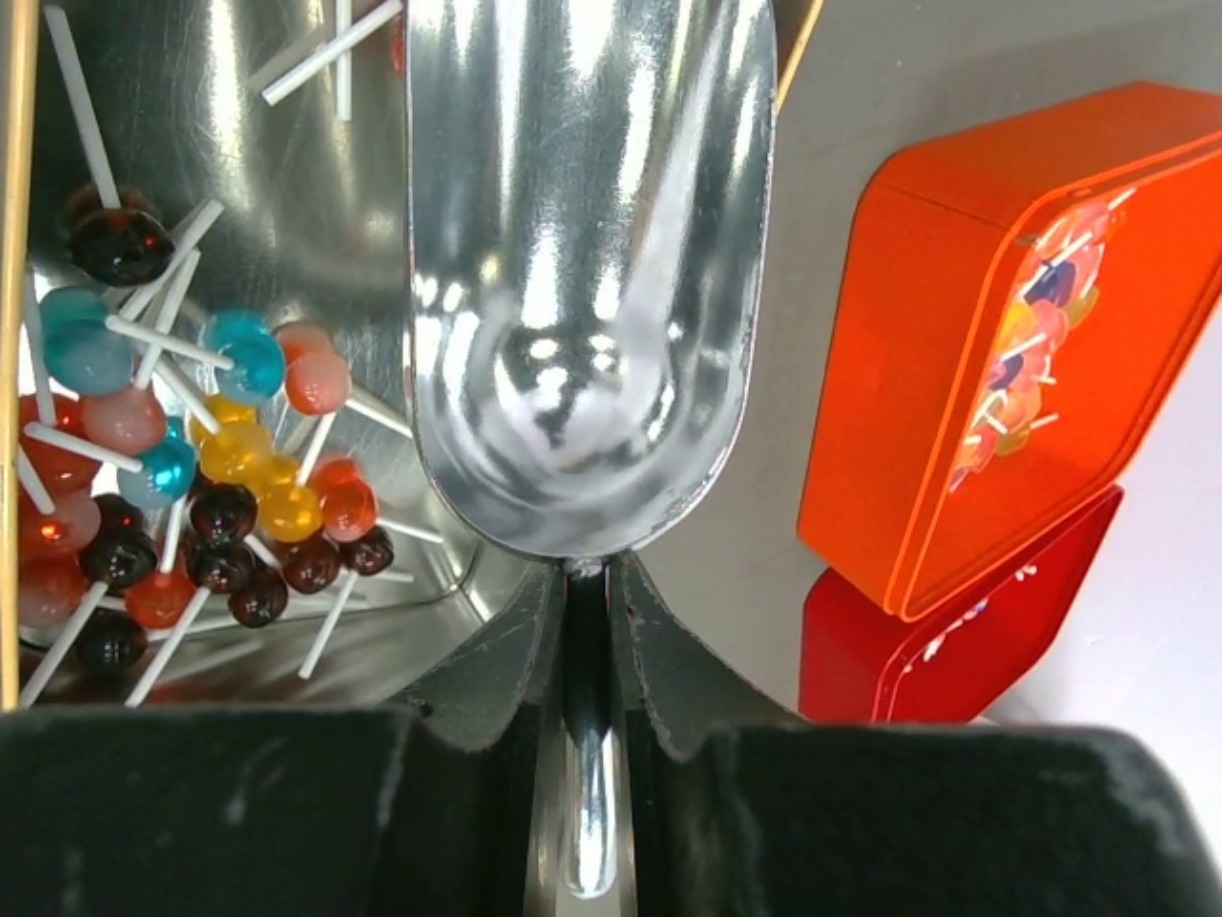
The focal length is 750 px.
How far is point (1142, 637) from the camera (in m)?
0.52
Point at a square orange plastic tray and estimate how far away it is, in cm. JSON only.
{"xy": [1100, 268], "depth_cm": 36.0}
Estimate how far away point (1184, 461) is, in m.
0.45
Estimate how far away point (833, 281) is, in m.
0.26
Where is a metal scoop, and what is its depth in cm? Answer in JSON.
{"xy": [592, 138], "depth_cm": 11.1}
